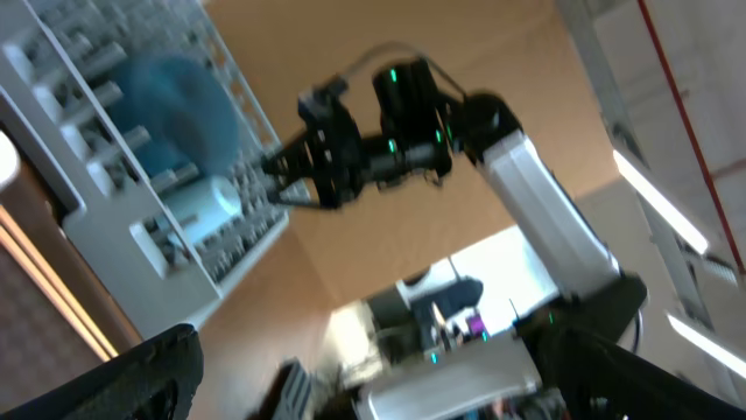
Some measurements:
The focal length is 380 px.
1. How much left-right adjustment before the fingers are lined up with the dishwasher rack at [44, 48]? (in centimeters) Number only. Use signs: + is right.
-30
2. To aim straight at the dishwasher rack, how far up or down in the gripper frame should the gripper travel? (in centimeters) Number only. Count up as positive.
+5
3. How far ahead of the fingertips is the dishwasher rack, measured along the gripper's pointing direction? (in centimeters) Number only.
30
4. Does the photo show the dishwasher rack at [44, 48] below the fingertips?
no
